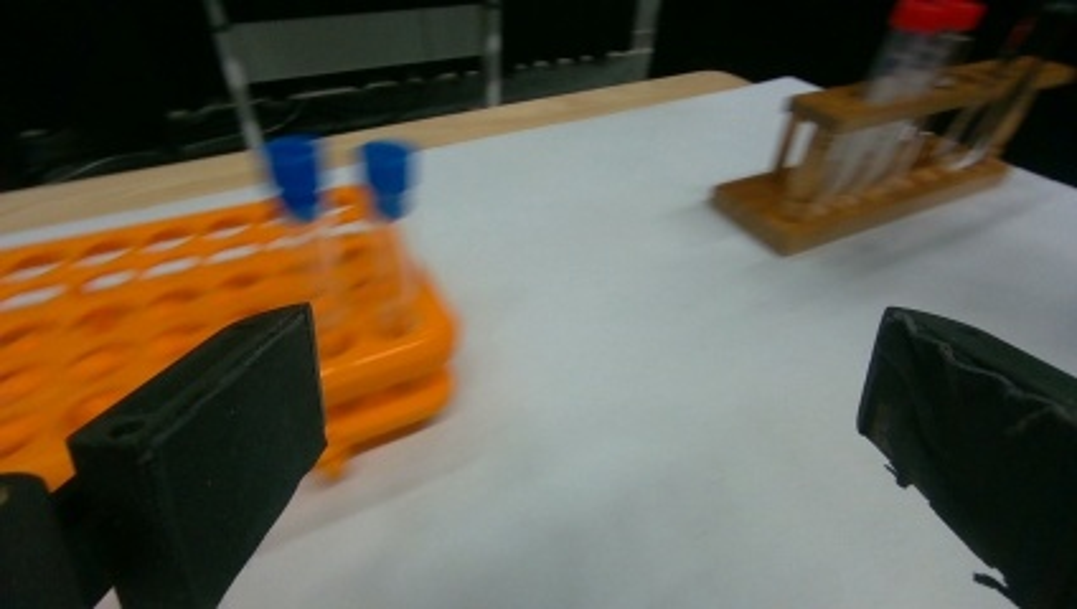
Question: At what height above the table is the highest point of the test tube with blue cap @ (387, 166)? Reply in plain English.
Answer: It reaches 11.4 cm.

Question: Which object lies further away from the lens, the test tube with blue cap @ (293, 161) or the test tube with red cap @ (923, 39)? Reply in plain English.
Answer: The farther one is the test tube with red cap.

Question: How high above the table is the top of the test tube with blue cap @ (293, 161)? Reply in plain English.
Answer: Its top is 11.9 cm up.

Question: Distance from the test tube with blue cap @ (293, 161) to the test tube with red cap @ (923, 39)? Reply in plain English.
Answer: Estimated: 30.8 cm.

